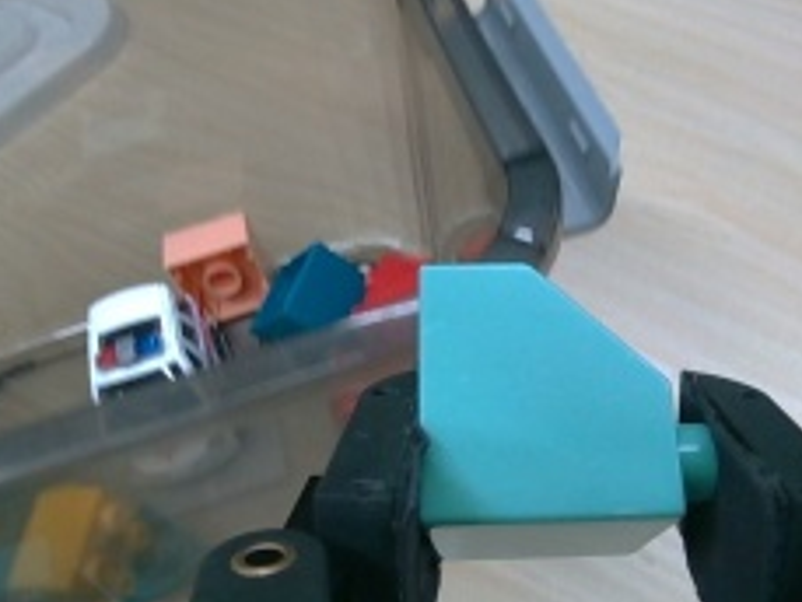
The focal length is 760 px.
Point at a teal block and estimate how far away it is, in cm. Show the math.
Position in the image: (541, 421)
Opposite edges: (418, 413), (677, 405)
Apparent size = sqrt((677 - 418)**2 + (413 - 405)**2) = 259 px
Real size ~ 3.0 cm
Distance = focal length * real size / apparent size = 760 * 3.0 / 259 = 8.8 cm
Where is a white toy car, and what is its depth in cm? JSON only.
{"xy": [141, 334], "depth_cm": 25.0}
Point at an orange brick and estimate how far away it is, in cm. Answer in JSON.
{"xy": [215, 264], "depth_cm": 28.2}
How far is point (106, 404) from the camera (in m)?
0.133
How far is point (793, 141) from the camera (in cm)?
33.1
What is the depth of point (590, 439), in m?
0.086
